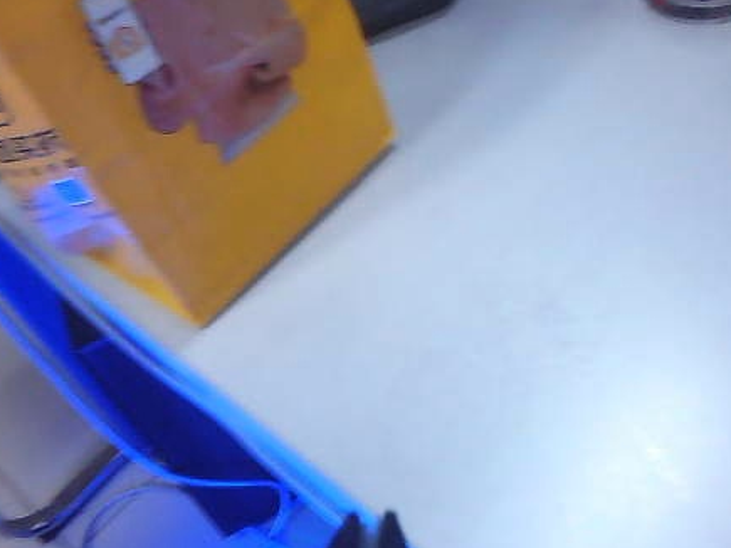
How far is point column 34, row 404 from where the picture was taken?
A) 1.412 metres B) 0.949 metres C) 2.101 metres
A) 1.412 metres
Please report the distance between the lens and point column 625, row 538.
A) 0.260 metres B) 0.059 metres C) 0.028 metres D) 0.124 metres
A) 0.260 metres
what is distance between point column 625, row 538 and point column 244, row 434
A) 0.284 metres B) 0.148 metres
B) 0.148 metres
